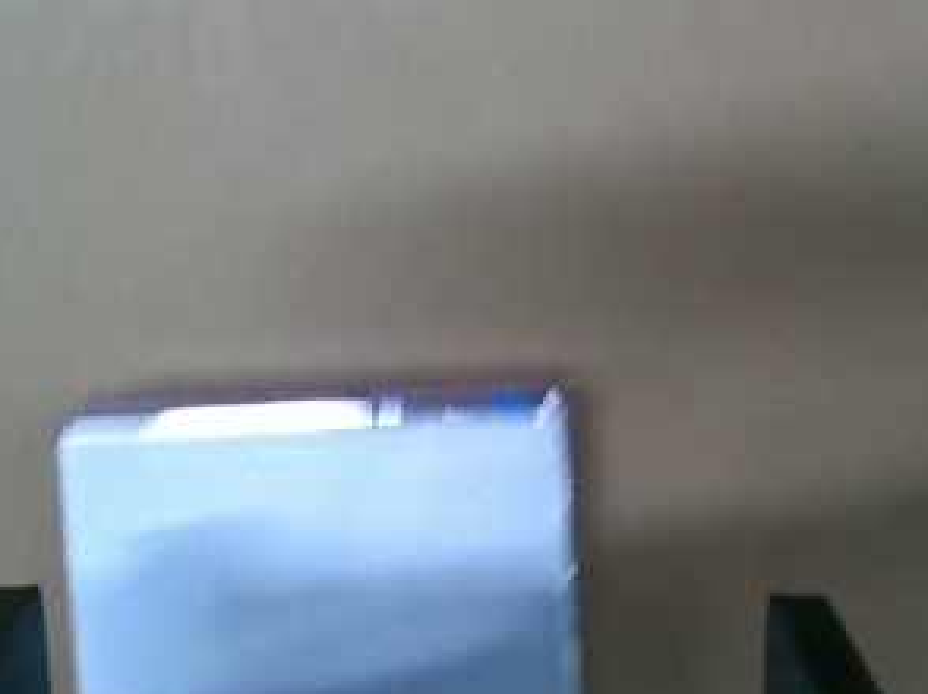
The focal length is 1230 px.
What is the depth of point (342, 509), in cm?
18.0
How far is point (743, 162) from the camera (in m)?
0.186
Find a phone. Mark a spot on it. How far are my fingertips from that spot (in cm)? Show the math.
Where the fingertips would meet: pixel (420, 626), depth ~ 16.4 cm
Phone: pixel (320, 578), depth ~ 18.1 cm
Forward = object depth - fingertip depth = 18.1 - 16.4 = 1.7 cm
Right of the fingertips ~ -1.6 cm
Down from the fingertips ~ -0.1 cm
Total distance = sqrt(forward**2 + right**2 + down**2) = sqrt(1.7**2 + (-1.6)**2 + (-0.1)**2) = 2.3 cm
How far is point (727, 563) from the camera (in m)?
0.191
